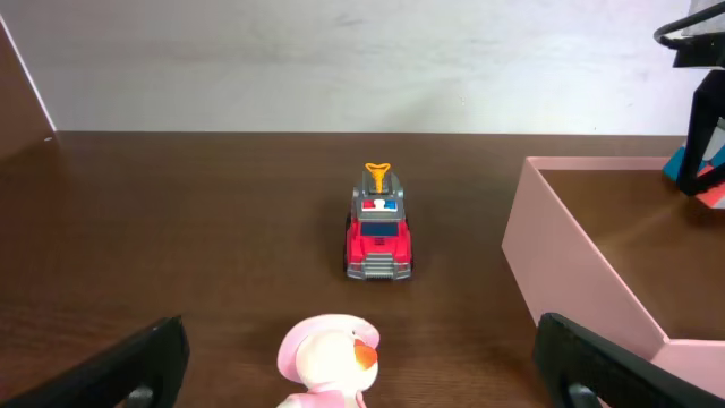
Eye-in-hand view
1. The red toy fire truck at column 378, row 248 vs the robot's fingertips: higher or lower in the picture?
Higher
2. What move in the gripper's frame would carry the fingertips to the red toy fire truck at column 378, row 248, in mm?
Right: 13 millimetres / down: 105 millimetres / forward: 204 millimetres
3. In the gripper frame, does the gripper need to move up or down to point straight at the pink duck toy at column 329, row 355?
Down
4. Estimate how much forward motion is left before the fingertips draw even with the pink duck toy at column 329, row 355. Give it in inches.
3.7 inches
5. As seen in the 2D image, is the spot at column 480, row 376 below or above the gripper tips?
Below
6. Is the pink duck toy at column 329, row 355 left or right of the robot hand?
Left
